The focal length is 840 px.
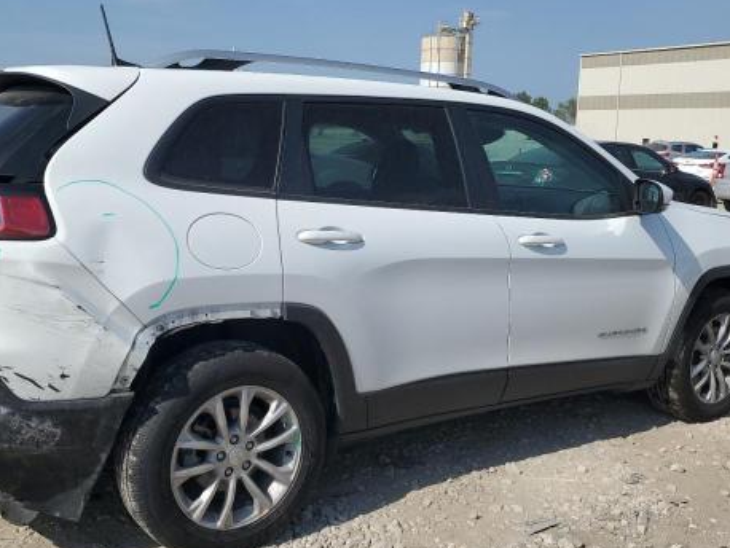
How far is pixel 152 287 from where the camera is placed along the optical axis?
2800mm

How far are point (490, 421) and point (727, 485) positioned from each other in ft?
4.02

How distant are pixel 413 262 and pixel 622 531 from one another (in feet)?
4.71

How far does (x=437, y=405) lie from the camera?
366 centimetres

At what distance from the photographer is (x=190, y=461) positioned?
9.91ft

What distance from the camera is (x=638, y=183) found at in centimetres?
428

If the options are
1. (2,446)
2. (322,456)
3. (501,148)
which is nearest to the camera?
(2,446)

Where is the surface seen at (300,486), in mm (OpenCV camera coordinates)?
(-253, 833, 3253)

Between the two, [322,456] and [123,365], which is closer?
[123,365]

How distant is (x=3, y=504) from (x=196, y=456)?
692 millimetres

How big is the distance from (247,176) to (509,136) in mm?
1442

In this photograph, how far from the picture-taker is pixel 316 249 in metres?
3.16

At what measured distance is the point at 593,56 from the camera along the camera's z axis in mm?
69750

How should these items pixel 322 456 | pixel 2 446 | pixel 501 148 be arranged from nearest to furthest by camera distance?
1. pixel 2 446
2. pixel 322 456
3. pixel 501 148

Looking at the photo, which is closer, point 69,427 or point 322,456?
point 69,427

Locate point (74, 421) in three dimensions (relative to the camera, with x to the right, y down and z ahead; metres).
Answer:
(-0.97, 0.49, 2.75)

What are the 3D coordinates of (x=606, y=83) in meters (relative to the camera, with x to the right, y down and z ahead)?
(19.41, -15.34, 68.68)

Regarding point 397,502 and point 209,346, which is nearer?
point 209,346

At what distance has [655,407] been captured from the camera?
4910mm

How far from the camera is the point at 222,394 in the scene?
9.80ft

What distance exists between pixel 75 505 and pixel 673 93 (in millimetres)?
67048

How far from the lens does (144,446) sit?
112 inches

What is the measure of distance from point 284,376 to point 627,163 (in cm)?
1355
